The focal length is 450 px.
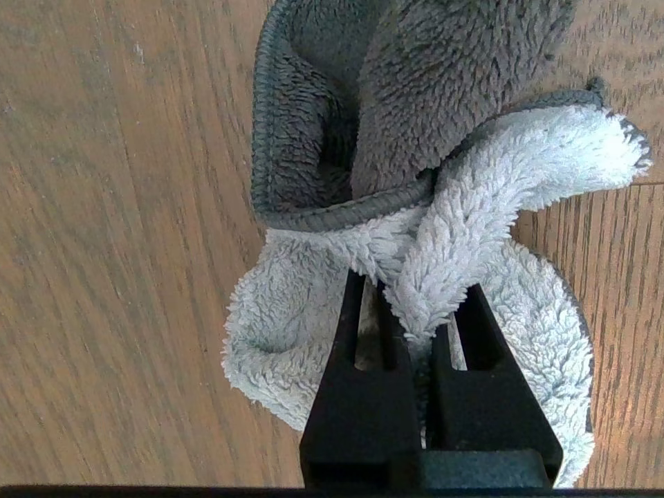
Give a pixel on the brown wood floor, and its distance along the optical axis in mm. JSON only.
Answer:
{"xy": [62, 208], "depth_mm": 160}

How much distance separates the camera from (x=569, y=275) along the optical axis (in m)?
0.14

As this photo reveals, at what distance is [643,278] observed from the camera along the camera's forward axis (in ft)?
0.44

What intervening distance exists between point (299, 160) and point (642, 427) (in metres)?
0.15

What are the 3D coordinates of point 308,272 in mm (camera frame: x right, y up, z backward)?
(-6, -7, -127)

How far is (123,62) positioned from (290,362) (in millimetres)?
101

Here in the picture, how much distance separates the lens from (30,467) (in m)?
0.21

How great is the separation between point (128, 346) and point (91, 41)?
0.10 m

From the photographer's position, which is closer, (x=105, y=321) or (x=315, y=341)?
(x=315, y=341)

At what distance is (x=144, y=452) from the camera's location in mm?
194

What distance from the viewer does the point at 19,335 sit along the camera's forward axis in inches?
7.17

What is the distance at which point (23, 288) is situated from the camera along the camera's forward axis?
174mm

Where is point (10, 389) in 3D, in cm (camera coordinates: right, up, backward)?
(-13.0, -5.7, -19.2)

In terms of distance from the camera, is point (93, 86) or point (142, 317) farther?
point (142, 317)

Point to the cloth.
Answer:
(476,201)

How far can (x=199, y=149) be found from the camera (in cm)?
14.4

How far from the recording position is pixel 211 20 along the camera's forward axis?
130 millimetres

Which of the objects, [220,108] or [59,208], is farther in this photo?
[59,208]

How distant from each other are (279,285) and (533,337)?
0.241 ft
